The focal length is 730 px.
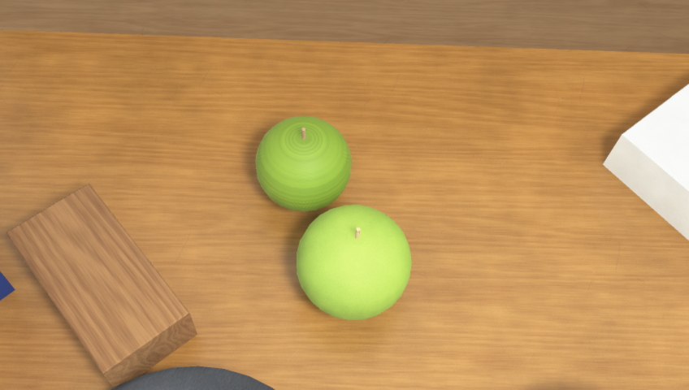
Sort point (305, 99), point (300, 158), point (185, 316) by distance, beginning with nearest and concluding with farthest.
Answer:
point (185, 316) < point (300, 158) < point (305, 99)

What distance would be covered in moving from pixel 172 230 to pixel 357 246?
150mm

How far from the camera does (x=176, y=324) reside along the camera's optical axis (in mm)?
443

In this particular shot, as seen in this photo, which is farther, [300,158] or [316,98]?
[316,98]

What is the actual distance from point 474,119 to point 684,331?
0.706ft

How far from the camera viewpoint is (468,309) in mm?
495

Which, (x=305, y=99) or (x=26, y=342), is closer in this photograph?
(x=26, y=342)

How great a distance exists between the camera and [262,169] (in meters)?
0.493

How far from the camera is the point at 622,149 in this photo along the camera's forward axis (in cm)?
53.5

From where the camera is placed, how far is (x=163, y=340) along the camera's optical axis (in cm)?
44.7

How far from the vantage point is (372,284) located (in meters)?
0.438

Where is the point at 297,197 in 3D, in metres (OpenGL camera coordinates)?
(-0.031, -0.002, -0.489)

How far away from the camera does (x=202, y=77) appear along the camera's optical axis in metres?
0.587

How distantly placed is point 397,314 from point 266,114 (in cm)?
19.1

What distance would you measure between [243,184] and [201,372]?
147 mm

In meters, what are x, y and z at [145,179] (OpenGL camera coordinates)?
(-0.145, 0.011, -0.535)

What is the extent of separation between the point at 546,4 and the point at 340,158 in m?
0.457

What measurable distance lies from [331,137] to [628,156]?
220 millimetres

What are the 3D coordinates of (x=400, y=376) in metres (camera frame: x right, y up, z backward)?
(0.036, -0.116, -0.469)

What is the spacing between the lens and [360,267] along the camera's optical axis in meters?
0.436

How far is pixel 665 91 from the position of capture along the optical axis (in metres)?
0.603

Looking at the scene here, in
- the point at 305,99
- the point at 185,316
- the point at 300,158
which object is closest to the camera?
the point at 185,316
